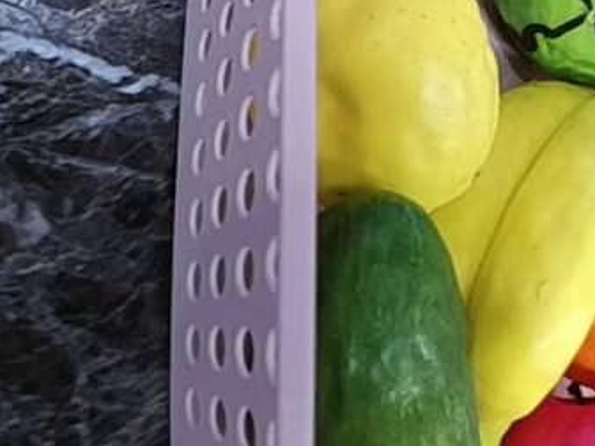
From where the picture was taken, the spot at pixel column 367, row 326 is about 12.1 cm away.
From where the picture was taken, the spot at pixel column 360, row 46 is about 13.0 cm away.
Measured from the camera, the spot at pixel column 392, row 128 is 13.5 cm away.
Along the camera's viewing axis, the spot at pixel column 431, row 80 is 13.2 cm out.
In this image, the depth of the spot at pixel column 565, row 342 is roughly 14.6 cm.
The camera is separated from the spot at pixel column 208, row 432 by 11.9 cm.
